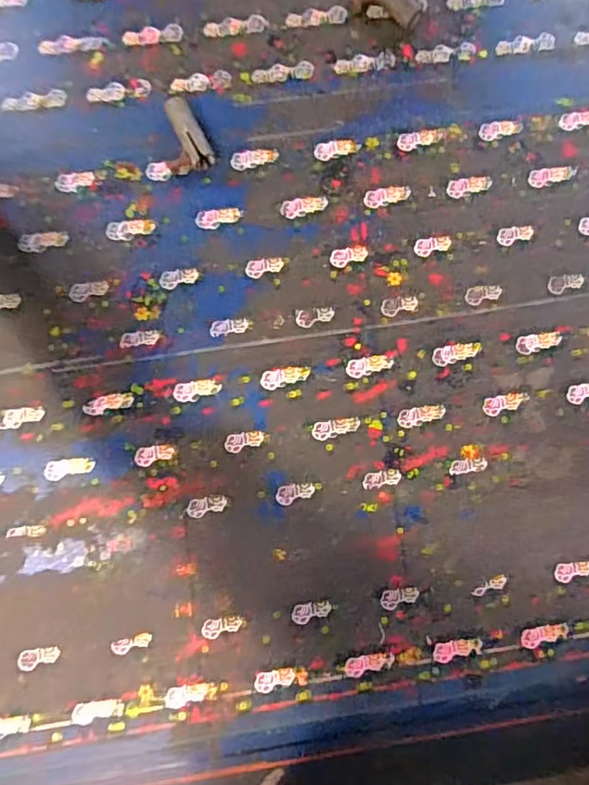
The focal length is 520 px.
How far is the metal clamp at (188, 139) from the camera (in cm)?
45.9
